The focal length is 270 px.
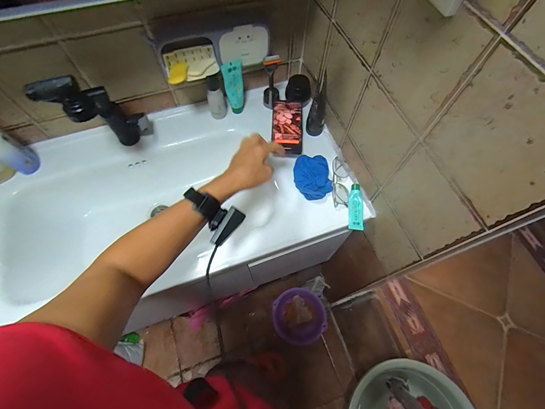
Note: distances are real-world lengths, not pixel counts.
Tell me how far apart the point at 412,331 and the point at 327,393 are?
471 millimetres

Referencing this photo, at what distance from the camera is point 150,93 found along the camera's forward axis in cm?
68.2

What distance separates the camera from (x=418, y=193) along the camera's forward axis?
470mm

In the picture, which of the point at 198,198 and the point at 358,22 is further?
the point at 358,22

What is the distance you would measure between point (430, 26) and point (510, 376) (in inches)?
60.56

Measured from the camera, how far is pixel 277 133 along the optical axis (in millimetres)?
658

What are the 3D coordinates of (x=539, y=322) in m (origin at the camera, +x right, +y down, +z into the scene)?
(1.174, 0.519, 1.168)

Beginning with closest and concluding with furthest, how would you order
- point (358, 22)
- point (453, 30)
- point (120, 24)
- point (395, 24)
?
point (453, 30)
point (395, 24)
point (358, 22)
point (120, 24)

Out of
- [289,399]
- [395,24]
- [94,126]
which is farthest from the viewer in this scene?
[289,399]

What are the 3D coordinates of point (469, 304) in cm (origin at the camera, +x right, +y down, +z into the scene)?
(91.7, 46.6, 123.5)

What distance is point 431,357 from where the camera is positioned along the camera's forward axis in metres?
1.142

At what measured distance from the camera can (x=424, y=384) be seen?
1.291m

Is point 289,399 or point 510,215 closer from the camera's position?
point 510,215

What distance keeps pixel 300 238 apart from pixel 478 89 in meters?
0.394

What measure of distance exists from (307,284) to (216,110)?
879 millimetres

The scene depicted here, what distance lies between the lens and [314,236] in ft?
1.944

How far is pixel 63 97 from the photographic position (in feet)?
1.376

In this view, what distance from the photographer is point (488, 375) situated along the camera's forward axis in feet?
3.741

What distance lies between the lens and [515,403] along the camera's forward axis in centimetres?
113.0

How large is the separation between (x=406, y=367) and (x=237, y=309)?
0.731m

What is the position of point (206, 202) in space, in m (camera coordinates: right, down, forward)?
(-0.104, -0.003, 0.414)

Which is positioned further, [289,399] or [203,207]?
[289,399]

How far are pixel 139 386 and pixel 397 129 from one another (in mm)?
499
